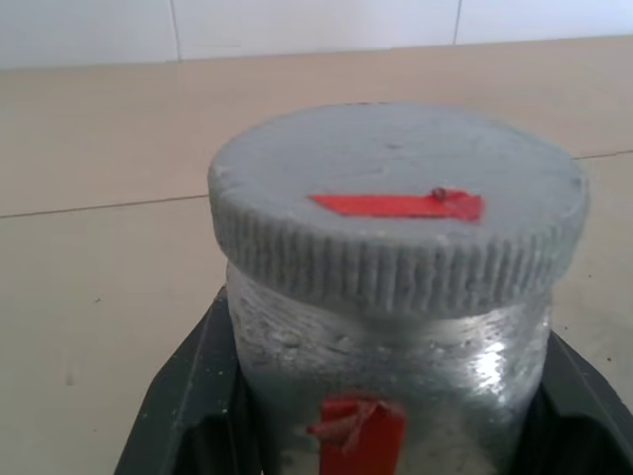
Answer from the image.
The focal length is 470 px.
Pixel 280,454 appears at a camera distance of 6.5cm.
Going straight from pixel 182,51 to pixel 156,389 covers 57.3cm.
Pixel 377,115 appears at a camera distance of 7.5cm.
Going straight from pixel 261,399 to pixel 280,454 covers 0.9cm.
